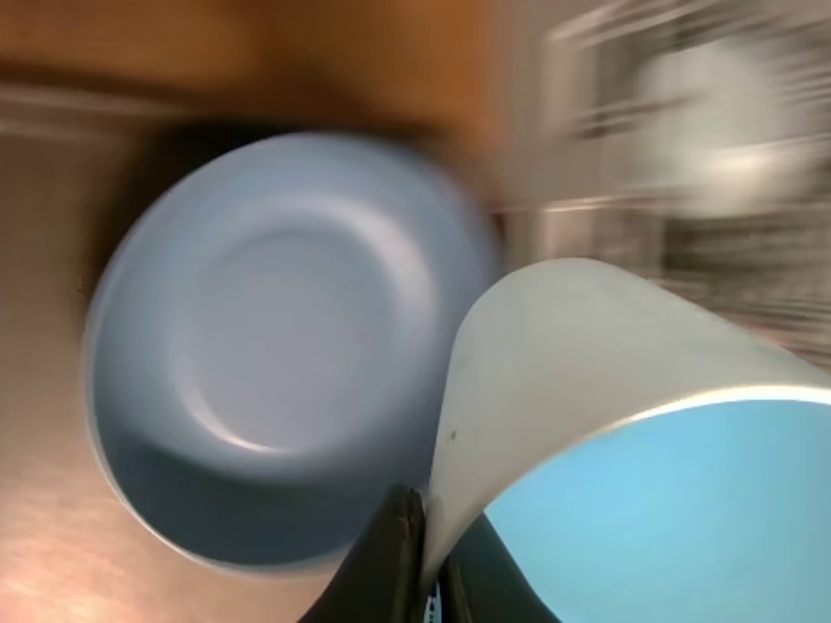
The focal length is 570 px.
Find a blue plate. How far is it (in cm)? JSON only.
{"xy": [303, 269], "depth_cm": 30.0}
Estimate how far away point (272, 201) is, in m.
0.278
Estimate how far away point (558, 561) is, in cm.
12.5
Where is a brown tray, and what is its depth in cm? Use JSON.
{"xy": [14, 172], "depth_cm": 22.2}
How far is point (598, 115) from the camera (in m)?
0.311
